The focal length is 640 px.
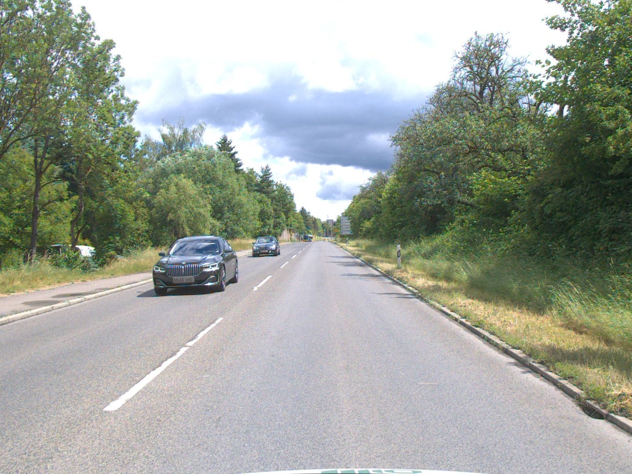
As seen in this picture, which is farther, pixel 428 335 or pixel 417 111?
pixel 417 111

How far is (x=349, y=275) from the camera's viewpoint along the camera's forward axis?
24.7 metres

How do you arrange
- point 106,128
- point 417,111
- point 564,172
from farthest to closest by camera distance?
1. point 417,111
2. point 106,128
3. point 564,172

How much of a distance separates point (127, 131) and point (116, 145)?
5.62m

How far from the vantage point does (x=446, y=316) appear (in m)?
12.2

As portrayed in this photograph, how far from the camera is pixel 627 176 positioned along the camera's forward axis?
1530 centimetres

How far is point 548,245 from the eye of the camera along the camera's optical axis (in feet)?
62.0

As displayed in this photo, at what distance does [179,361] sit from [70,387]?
1402 millimetres

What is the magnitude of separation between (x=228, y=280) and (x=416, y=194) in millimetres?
26060

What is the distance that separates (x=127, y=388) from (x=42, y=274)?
654 inches

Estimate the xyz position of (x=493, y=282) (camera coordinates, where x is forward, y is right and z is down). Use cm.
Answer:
(1614, 453, 110)

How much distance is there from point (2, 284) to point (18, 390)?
13.6 m

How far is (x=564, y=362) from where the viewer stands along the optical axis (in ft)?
23.0

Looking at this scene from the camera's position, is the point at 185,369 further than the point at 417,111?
No

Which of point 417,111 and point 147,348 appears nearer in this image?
point 147,348

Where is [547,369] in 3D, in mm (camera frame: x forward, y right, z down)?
(7129, 2612, 1422)

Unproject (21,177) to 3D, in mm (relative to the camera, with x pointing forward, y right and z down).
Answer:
(48528, -22024, -4211)

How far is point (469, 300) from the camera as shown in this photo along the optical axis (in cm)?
1349

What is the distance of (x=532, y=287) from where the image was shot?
45.5 feet

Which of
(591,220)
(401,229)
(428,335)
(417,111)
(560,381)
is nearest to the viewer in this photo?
(560,381)

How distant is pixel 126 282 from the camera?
73.2 ft

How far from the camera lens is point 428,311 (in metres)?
13.0

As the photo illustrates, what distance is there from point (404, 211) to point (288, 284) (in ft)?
101
